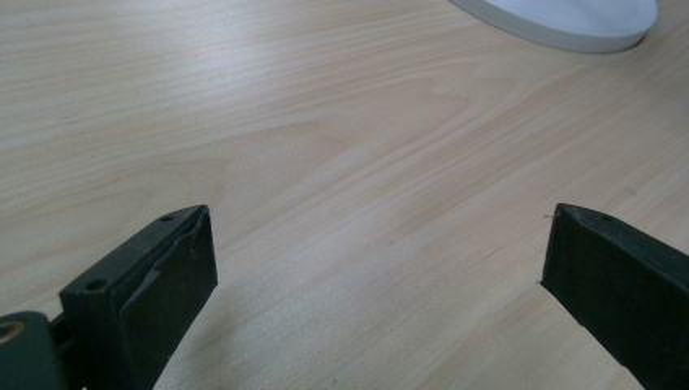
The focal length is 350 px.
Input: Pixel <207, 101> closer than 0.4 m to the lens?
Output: yep
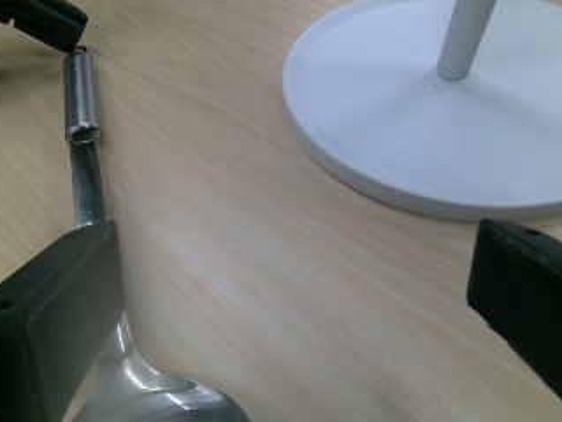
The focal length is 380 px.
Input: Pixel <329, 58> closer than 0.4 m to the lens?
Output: yep
